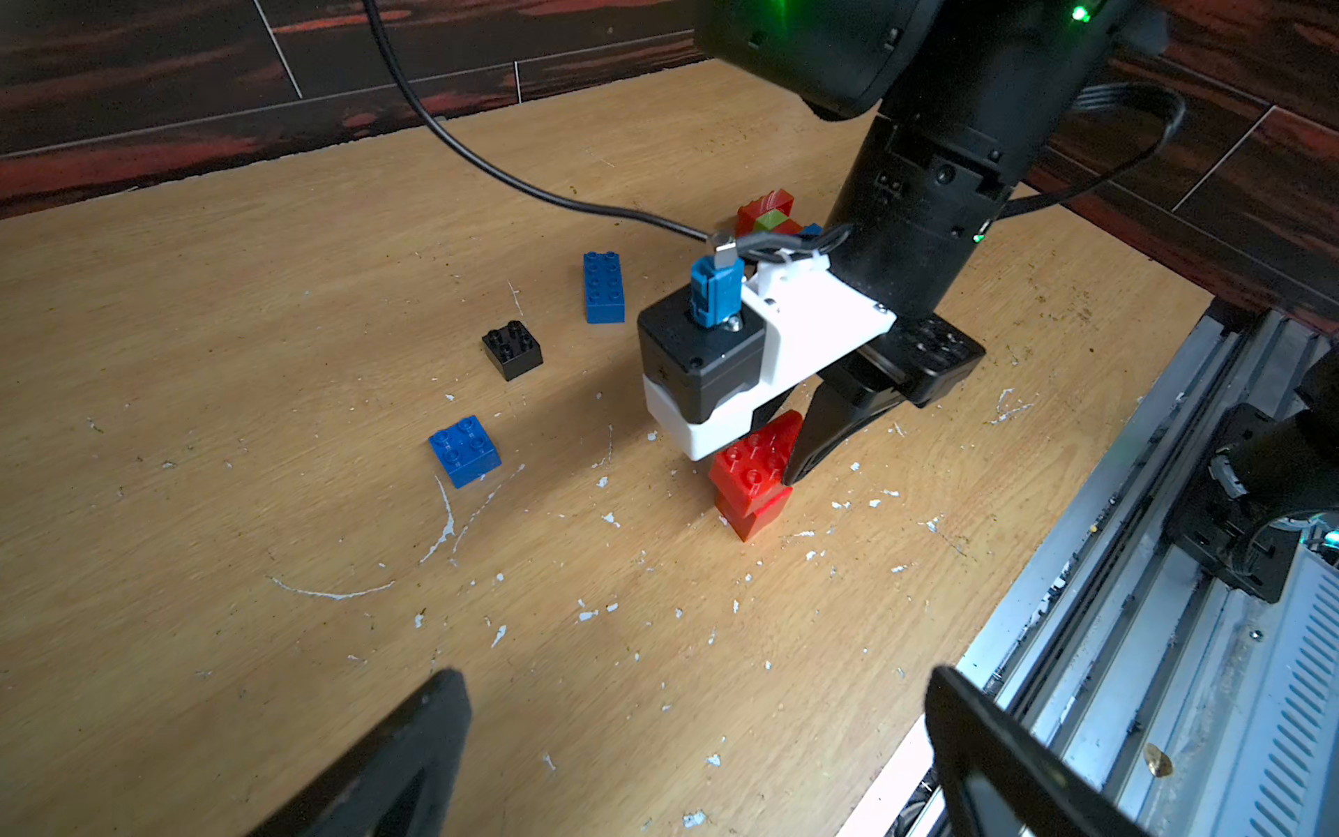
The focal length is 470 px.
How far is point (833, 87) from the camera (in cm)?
14.6
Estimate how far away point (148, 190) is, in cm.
41.7
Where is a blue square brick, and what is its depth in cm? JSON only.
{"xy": [464, 450], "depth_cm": 30.1}
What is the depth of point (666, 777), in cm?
23.9
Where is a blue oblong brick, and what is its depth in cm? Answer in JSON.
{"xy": [602, 287], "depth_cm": 39.7}
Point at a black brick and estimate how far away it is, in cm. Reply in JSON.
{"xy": [513, 349], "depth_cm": 35.1}
